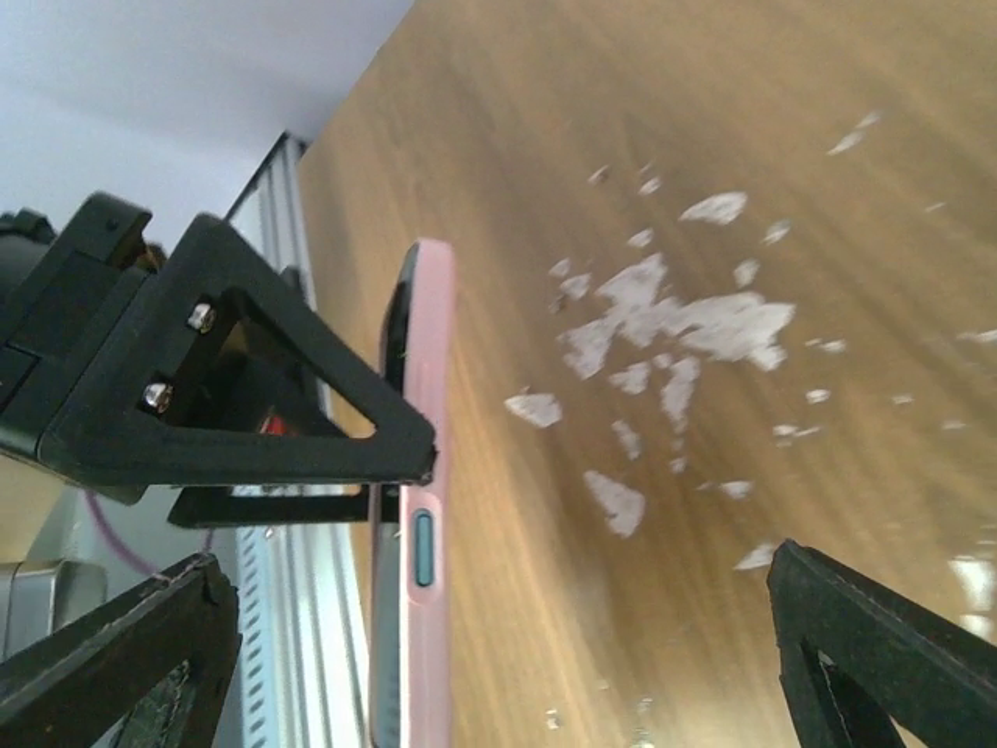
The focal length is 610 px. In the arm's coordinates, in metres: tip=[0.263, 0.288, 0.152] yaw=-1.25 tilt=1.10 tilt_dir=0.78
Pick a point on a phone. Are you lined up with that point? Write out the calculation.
Phone: at (410, 622)
Spot straight below the gripper: (799, 628)
Error right in the image ≈ -0.051 m
Error up in the image ≈ -0.001 m
Image right, in the arm's axes = (cos(yaw), sin(yaw)) = (cos(-1.25), sin(-1.25)) = (0.315, -0.949)
Image up, in the arm's axes = (-sin(yaw), cos(yaw)) = (0.949, 0.315)
Move = error right × image right + error up × image up = -0.051 × (0.315, -0.949) + (-0.001) × (0.949, 0.315) = (-0.017, 0.048) m
Goal = tip + move = (0.263, 0.288) + (-0.017, 0.048) = (0.246, 0.336) m
Length of the move = √((-0.017)² + 0.048²) = 0.051 m
Lined up (within 0.02 m)? 0.051 ≥ 0.02, so no
